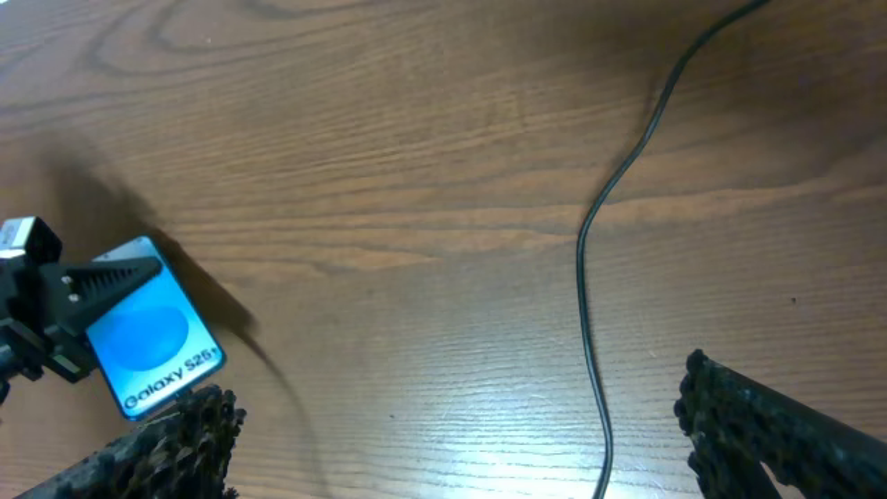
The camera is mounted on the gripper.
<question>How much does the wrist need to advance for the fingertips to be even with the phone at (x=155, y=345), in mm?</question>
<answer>206</answer>
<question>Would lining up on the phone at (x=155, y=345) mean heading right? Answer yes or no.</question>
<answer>No</answer>
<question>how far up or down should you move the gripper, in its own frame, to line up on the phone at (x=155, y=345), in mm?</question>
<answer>down by 139</answer>
